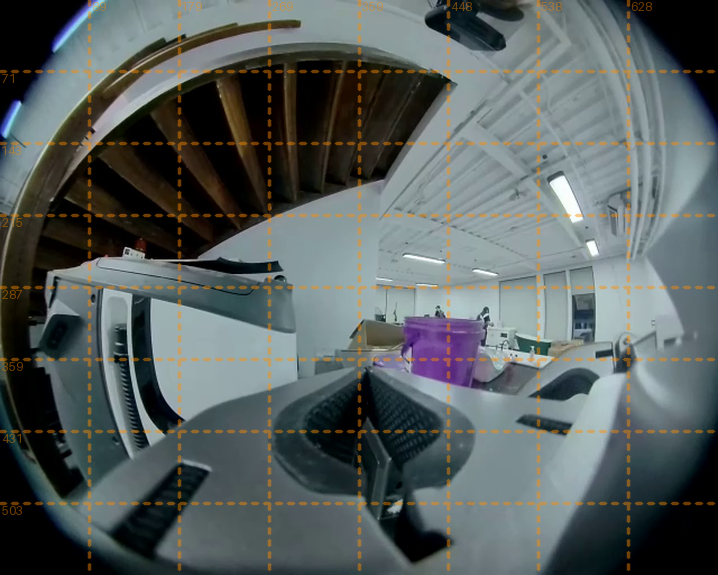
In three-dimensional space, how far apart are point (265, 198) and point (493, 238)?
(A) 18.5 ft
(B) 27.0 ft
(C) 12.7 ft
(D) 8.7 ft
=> C
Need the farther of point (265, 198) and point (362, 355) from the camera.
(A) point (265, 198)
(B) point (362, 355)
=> A
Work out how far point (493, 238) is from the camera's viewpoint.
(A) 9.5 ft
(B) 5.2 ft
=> A
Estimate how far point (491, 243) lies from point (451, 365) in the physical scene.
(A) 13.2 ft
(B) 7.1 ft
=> A
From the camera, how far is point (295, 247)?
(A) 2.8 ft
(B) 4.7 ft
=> B
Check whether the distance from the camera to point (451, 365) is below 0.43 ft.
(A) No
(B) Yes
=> A
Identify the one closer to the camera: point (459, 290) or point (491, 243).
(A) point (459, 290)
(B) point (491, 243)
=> B
